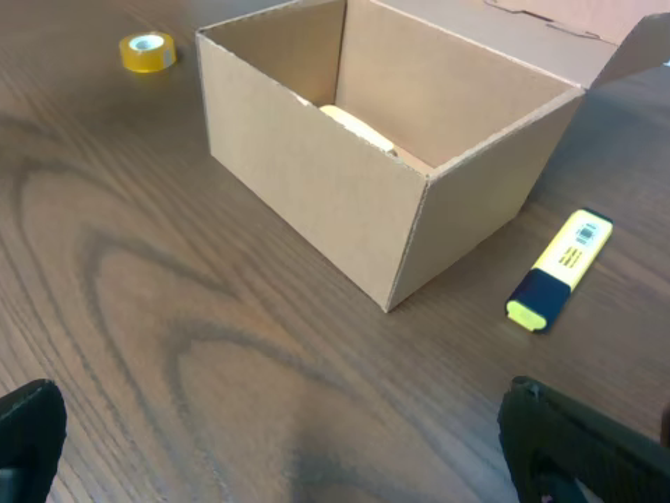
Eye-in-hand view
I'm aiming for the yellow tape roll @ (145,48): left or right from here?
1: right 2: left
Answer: 2
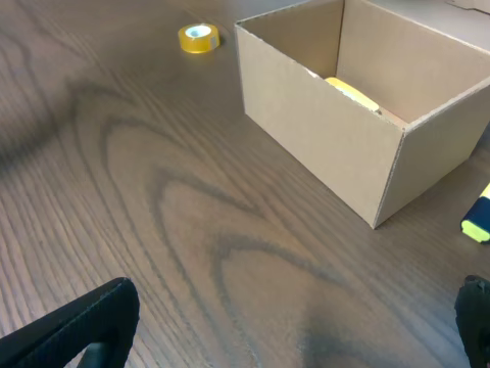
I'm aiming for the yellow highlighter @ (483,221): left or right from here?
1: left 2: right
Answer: 2
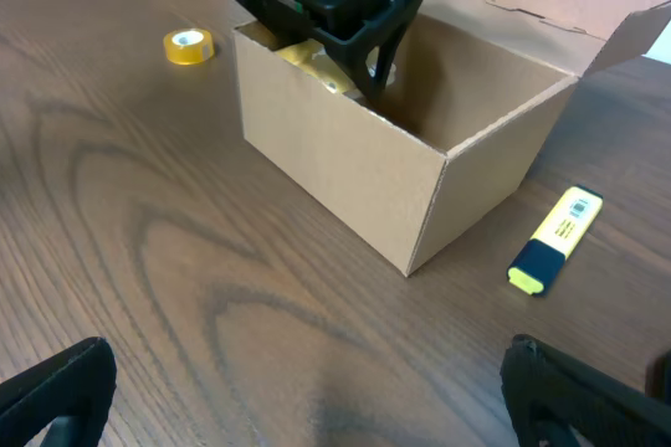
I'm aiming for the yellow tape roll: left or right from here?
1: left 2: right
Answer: 1
